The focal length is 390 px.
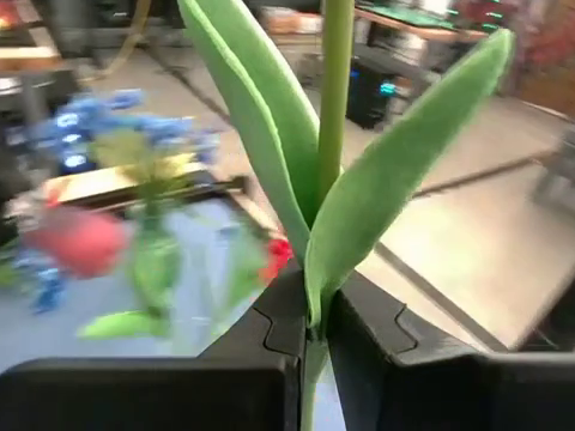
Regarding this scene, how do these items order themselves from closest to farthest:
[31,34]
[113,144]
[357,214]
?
[357,214], [113,144], [31,34]

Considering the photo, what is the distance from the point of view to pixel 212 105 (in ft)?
11.39

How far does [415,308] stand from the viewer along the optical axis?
1.77 meters

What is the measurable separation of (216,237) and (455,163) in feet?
9.36

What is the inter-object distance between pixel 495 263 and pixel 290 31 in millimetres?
4741

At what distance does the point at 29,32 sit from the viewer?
4.880 feet

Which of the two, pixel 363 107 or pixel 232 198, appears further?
pixel 363 107

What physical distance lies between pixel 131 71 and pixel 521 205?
12.291ft

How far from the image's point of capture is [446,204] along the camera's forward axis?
8.413 ft

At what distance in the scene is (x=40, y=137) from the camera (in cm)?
38.9

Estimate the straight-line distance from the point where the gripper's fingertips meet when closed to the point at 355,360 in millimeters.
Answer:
37

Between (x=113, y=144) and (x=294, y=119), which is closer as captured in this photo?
(x=294, y=119)

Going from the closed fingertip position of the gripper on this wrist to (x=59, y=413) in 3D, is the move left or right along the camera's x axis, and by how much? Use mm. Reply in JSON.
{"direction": "left", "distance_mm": 30}

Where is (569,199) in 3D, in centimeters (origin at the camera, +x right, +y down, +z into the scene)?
(202.7, -11.6, 277.7)

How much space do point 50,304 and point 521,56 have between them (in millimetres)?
5397

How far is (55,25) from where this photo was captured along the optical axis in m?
4.09

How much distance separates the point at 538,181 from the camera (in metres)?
2.98

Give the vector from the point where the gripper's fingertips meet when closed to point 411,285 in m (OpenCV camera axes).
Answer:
(0.590, 0.321, 1.778)

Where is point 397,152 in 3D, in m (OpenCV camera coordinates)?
(0.022, -0.013, 0.079)

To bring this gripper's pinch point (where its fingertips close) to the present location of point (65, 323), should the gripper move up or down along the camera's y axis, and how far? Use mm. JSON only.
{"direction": "down", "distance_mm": 122}

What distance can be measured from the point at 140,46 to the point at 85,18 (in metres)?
0.67

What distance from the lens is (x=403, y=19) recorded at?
3178 mm

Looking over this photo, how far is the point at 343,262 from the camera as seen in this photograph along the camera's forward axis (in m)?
0.09

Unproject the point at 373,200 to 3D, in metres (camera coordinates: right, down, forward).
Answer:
(0.018, -0.003, 0.083)

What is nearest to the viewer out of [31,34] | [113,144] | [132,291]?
[113,144]

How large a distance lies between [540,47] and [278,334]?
17.961 ft
